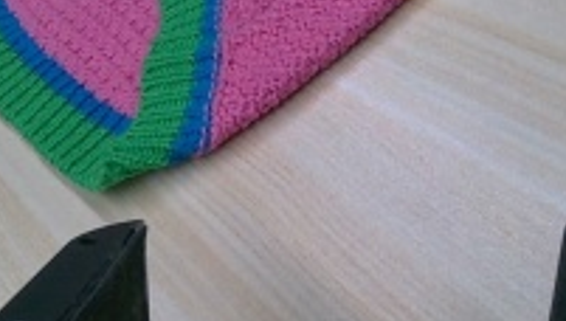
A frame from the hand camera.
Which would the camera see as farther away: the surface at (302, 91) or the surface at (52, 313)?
the surface at (302, 91)

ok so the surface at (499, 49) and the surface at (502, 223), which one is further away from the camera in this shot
the surface at (499, 49)

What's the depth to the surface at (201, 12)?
approx. 184 mm

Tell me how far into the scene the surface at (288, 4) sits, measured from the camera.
approx. 176 mm

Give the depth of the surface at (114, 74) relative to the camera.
approx. 187 mm

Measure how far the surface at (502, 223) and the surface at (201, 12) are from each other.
approx. 105 mm

